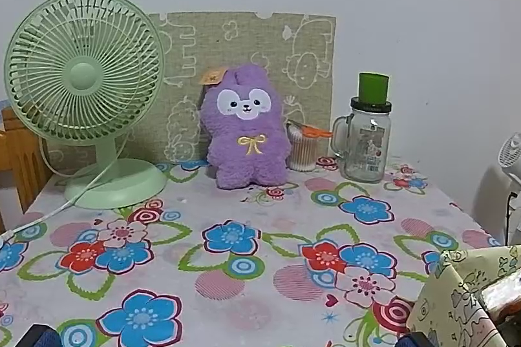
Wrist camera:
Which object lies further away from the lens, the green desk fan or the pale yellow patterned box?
It's the green desk fan.
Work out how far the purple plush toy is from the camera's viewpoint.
62.8 cm.
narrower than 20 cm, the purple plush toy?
yes
